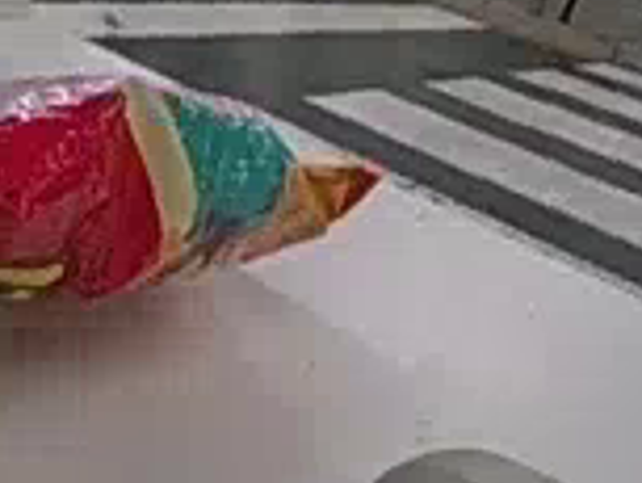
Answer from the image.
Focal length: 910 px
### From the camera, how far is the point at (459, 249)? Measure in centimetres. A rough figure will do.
50 centimetres

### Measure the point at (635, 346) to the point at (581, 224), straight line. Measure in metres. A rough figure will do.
2.66 metres

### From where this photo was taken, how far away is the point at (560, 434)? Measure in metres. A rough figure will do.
0.36 metres

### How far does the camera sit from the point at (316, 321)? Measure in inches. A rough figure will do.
15 inches

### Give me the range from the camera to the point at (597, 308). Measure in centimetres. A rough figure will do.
47 centimetres

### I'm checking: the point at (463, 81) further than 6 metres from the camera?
no

